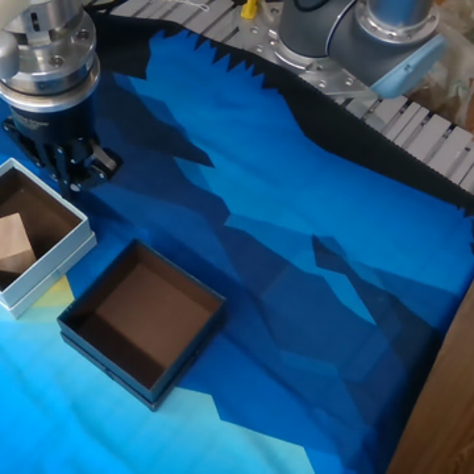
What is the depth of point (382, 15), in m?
0.81
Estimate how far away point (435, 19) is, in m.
0.81
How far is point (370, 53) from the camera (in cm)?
85.9
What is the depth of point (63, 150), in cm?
55.1
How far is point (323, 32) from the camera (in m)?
0.92
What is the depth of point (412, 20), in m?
0.80
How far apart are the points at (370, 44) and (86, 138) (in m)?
0.50
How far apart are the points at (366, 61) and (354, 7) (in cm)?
8.2
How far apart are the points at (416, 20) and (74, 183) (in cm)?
50.8
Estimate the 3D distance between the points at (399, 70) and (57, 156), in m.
0.53
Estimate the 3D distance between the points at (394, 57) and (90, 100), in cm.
51.4
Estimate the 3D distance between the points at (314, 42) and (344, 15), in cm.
7.1
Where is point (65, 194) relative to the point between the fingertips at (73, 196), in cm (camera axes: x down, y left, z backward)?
-0.2, 0.5, 1.7
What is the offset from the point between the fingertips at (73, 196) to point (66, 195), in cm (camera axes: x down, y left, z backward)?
0.0, 0.3, 1.9
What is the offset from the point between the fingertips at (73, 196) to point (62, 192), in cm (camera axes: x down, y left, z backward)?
-0.3, 0.7, 1.8
